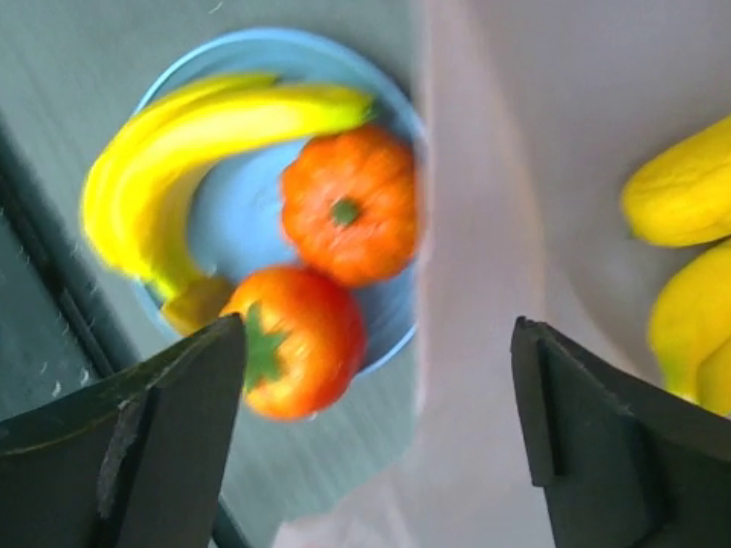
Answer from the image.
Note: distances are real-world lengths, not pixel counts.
I want to know how far the point at (524, 185) is from the point at (0, 17). Round it. Write numbers in words.
thirty-four centimetres
How far does the point at (443, 480) sit from the point at (484, 522)? Round it. Write numbers in words.
four centimetres
Depth-wise, the point at (524, 185) or the point at (0, 17): which comes first?
the point at (524, 185)
